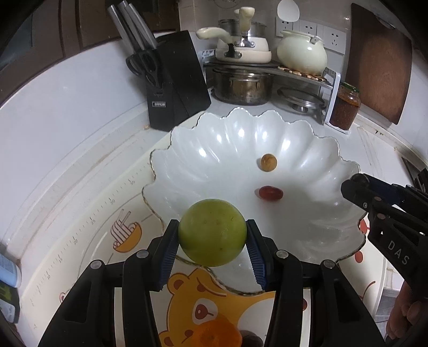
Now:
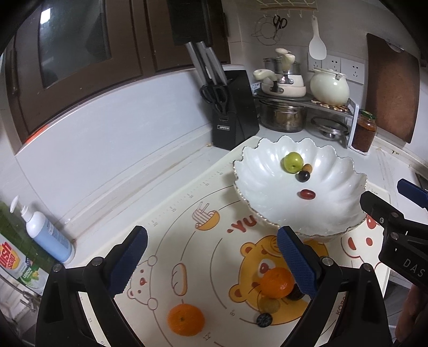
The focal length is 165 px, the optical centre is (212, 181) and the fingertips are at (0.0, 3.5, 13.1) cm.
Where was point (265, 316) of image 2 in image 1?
out of view
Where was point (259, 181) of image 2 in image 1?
[197, 175]
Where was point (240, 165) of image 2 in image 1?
[163, 156]
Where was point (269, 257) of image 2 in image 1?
[208, 296]
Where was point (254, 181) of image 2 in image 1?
[190, 175]
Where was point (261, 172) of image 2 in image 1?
[201, 162]
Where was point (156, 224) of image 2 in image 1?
[76, 242]
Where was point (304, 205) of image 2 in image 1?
[266, 210]
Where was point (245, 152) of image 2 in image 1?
[175, 134]
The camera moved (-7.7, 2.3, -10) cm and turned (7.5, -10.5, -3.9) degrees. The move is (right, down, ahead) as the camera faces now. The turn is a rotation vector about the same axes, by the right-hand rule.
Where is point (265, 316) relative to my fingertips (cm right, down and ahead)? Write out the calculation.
In image 1: out of view, so can't triangulate
Depth ≈ 14.8 cm
Right of the camera ≈ 6.8 cm
Down from the camera ≈ 17.3 cm
From the fingertips = (right, down, depth) − fingertips = (6.8, 17.3, 14.8) − (0.0, 3.5, 13.1) = (6.8, 13.8, 1.7) cm
Would closing now pinch that exact spot? no
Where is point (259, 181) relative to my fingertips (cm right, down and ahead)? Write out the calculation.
In image 1: (197, 175)
Lens distortion: small
With the camera's turn undone = (197, 175) rotated by (-7.5, 10.5, 3.9) degrees = (227, 197)
Parallax in x = 227 − 259 = -32 px
Pixels from centre = 227 − 212 = 15 px
Depth = (focal length × move right − pixels from centre × move ahead) / parallax = (165 × (-7.7) − 15 × (-10)) / (-32) = (-1270.5 − (-150)) / (-32) = -1120.5 / (-32) = 35.0 cm
Right of the camera ≈ 10.3 cm
Down from the camera ≈ 0.0 cm
From the fingertips = (right, down, depth) − fingertips = (10.3, 0.0, 35.0) − (0.0, 3.5, 13.1) = (10.3, -3.5, 21.9) cm
Would closing now pinch that exact spot? no
